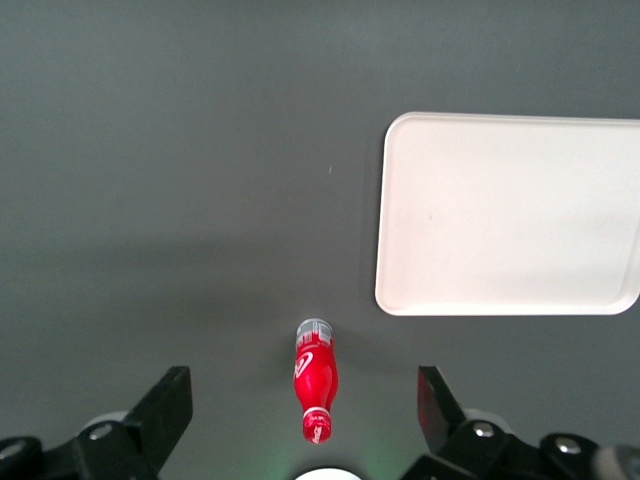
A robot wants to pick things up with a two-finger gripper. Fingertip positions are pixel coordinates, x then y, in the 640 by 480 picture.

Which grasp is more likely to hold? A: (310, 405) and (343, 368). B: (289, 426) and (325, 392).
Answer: B

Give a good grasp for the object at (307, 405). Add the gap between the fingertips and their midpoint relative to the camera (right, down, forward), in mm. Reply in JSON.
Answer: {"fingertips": [[292, 435], [341, 395]], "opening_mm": 74, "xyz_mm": [-9, 190, 415]}

